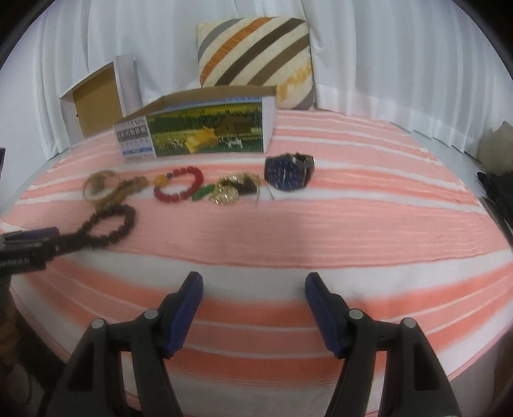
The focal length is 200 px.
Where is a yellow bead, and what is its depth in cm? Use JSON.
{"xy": [161, 180], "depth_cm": 22.0}
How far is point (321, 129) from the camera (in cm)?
38.8
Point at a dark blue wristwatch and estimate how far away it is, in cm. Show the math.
Location: (287, 173)
Edge pixels: (264, 173), (313, 170)
Size in pixels = √((313 − 264)² + (173 − 170)²) = 49 px
True size ≈ 5.1 cm
Distance = focal length × true size / size in pixels = 200 × 5.1 / 49 = 20.8 cm
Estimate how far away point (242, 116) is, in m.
0.24
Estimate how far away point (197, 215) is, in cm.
18.0
